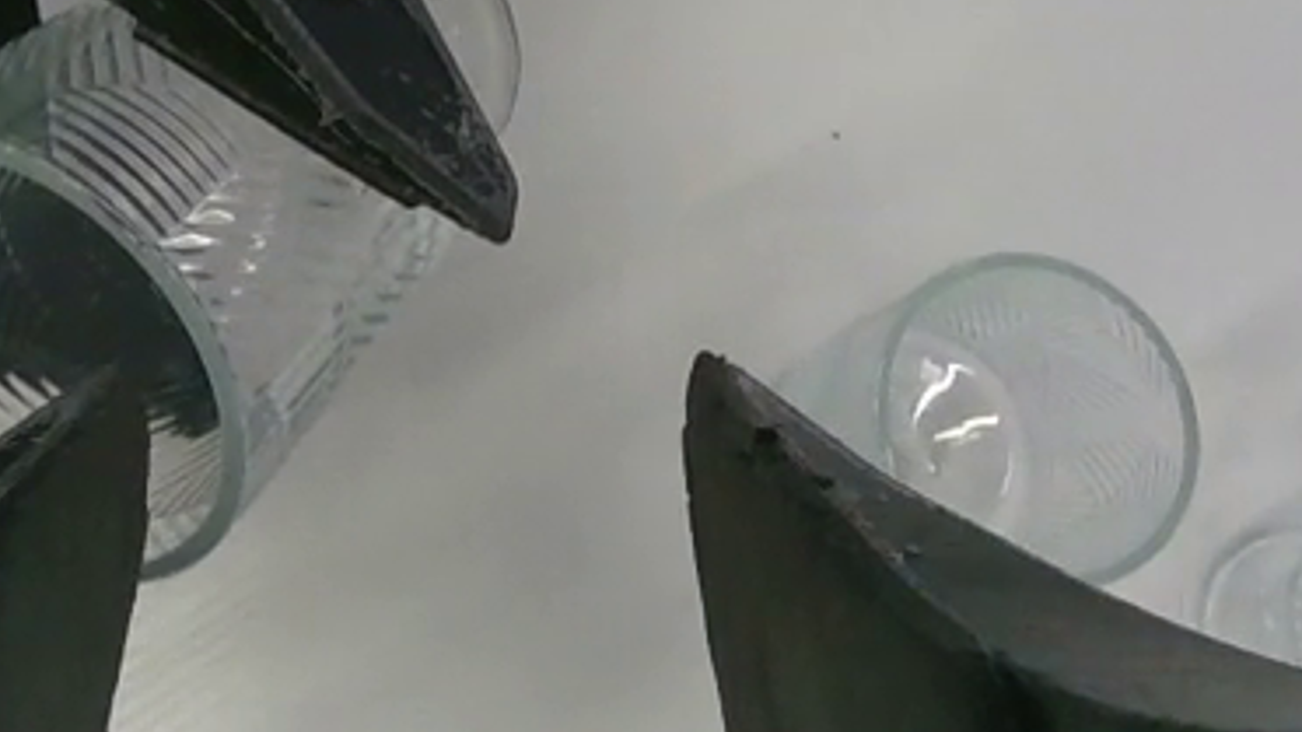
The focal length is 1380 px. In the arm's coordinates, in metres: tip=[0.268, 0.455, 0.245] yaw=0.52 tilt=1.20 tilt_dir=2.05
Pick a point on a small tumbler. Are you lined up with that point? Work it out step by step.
Small tumbler: pixel (239, 246)
Spot straight below the gripper: (350, 553)
Gap right in the picture ≈ -0.022 m
Gap up in the picture ≈ 0.024 m
Picture right, in the arm's axes = (cos(yaw), sin(yaw)) = (cos(0.52), sin(0.52)) = (0.868, 0.497)
Picture up, in the arm's axes = (-sin(yaw), cos(yaw)) = (-0.497, 0.868)
Move = gap right × picture right + gap up × picture up = -0.022 × (0.868, 0.497) + 0.024 × (-0.497, 0.868) = (-0.031, 0.010) m
Target = tip + move = (0.268, 0.455) + (-0.031, 0.010) = (0.237, 0.465) m
Length of the move = √((-0.031)² + 0.010²) = 0.033 m
Lined up (within 0.02 m)? 0.033 ≥ 0.02, so no
